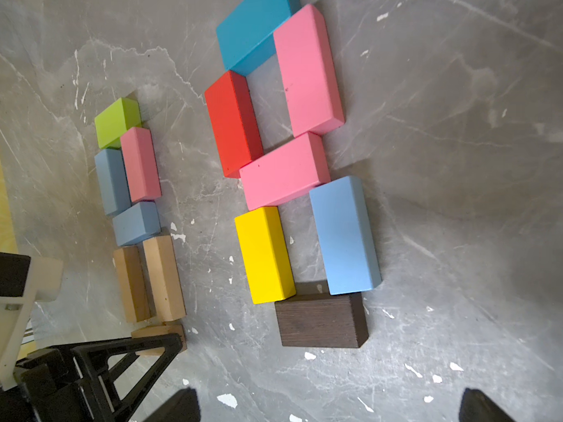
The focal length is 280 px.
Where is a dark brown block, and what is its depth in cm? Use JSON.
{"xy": [321, 320], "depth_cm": 17.2}
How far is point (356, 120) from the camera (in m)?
0.16
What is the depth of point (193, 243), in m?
0.25
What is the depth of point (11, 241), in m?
0.54
